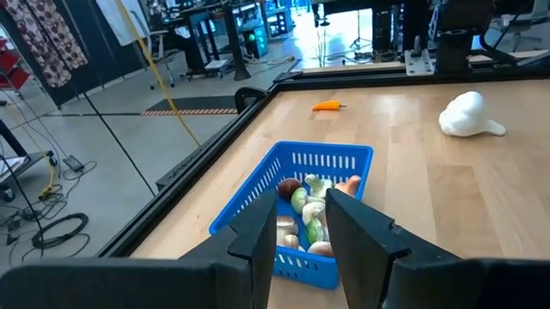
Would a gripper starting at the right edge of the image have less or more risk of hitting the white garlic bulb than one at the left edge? more
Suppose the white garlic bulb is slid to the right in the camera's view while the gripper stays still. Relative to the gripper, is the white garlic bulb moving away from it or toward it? away from it
